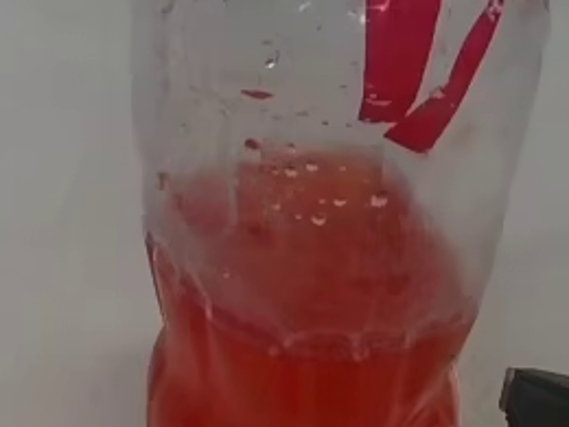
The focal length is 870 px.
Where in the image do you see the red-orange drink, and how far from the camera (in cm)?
(309,419), 14.7 cm

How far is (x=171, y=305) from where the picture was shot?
0.152 metres

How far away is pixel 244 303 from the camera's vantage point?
140 millimetres

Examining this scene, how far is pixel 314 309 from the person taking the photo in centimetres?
13.7

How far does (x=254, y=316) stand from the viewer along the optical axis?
0.459ft

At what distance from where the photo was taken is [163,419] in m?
0.164

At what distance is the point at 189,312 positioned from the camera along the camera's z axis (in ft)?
0.487

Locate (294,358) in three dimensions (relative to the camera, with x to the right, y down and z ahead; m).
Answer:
(0.002, 0.024, 0.141)

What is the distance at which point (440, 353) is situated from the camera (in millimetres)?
152

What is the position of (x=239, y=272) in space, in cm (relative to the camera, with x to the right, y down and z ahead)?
(-0.7, 1.0, 13.8)

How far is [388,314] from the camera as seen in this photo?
13.9cm
